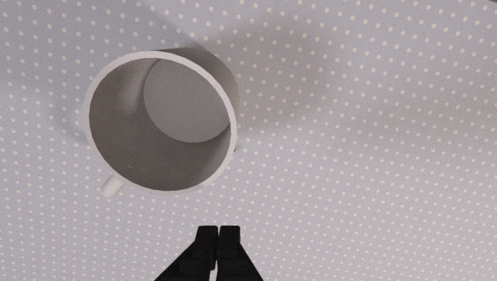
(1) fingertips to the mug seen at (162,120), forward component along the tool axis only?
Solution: about 9.4 cm
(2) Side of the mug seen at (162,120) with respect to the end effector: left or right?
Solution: left
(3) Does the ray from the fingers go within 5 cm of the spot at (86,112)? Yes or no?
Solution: no
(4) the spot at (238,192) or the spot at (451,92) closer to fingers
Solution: the spot at (238,192)
